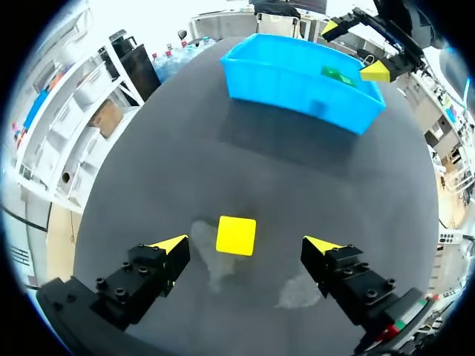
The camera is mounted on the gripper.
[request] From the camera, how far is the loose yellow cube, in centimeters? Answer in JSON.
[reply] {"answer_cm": 12.2}
